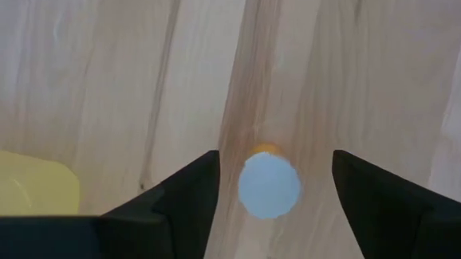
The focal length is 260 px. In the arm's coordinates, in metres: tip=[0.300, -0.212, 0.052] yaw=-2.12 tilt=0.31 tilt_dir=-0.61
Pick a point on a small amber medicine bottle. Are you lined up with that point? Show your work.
Small amber medicine bottle: at (269, 183)
Spot straight below the gripper: (278, 162)
Gap right in the image ≈ -0.004 m
Gap up in the image ≈ -0.008 m
Image right, in the arm's axes = (cos(yaw), sin(yaw)) = (cos(-2.12), sin(-2.12)) = (-0.522, -0.853)
Image up, in the arm's axes = (-sin(yaw), cos(yaw)) = (0.853, -0.522)
Move = gap right × image right + gap up × image up = -0.004 × (-0.522, -0.853) + (-0.008) × (0.853, -0.522) = (-0.005, 0.008) m
Goal = tip + move = (0.300, -0.212) + (-0.005, 0.008) = (0.295, -0.204) m
Length of the move = √((-0.005)² + 0.008²) = 0.009 m
Lined up (within 0.02 m)? 0.009 < 0.02, so yes
